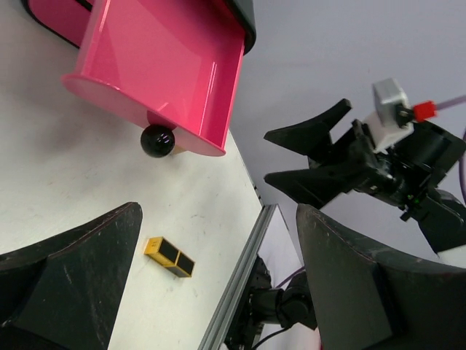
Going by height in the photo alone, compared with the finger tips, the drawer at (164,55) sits higher.
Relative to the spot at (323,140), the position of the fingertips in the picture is lower.
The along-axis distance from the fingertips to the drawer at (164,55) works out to 0.190 meters.
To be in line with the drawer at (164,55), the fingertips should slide 0.059 meters to the left.
